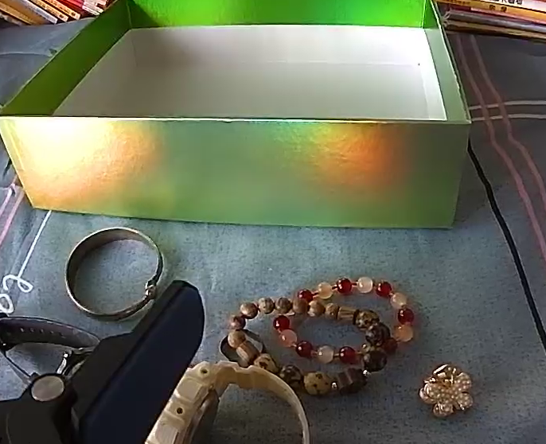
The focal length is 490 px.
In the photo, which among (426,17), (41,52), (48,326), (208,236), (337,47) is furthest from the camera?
(41,52)

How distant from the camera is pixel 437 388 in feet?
0.62

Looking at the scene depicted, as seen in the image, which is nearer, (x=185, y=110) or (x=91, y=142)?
(x=91, y=142)

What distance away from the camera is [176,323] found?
10.2cm

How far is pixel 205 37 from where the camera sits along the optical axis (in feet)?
1.36

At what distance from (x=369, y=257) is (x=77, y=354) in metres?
0.16

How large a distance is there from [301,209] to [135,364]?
0.19 m

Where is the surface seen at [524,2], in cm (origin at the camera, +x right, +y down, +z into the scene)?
(23.4, -20.9, 38.8)

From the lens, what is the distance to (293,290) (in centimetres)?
25.3

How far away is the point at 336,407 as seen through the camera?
203mm

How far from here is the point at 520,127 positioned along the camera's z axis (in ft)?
1.05

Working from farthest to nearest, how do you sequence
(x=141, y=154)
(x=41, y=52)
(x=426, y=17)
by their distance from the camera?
1. (x=41, y=52)
2. (x=426, y=17)
3. (x=141, y=154)

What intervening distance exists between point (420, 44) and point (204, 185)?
0.771 ft

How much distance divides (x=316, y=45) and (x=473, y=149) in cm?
17.0

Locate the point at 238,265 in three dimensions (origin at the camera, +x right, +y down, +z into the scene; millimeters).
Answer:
(-19, 24, 269)

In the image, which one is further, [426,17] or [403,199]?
[426,17]

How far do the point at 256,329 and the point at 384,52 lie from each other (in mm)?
273

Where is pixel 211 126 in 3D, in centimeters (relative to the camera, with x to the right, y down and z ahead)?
(-3.1, -4.5, 23.8)

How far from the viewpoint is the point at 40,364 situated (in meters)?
0.23

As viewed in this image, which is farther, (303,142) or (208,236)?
(208,236)

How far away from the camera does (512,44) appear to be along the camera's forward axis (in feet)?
1.28

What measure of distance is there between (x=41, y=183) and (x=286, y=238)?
0.16 metres

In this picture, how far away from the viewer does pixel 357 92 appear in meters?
0.37
